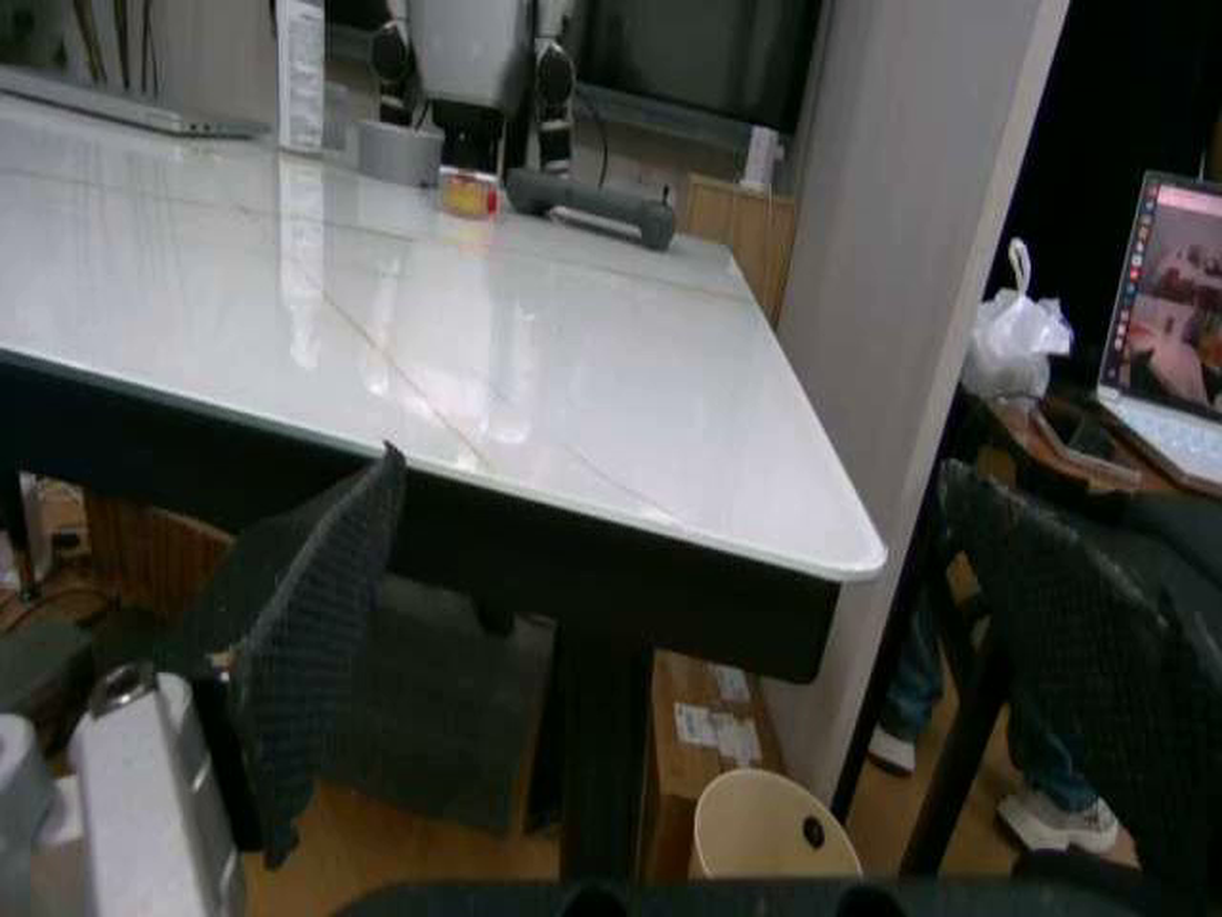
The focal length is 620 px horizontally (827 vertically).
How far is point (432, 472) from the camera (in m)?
0.22
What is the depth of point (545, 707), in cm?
118.7
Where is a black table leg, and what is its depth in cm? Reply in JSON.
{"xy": [604, 673], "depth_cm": 30.7}
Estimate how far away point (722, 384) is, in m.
0.36
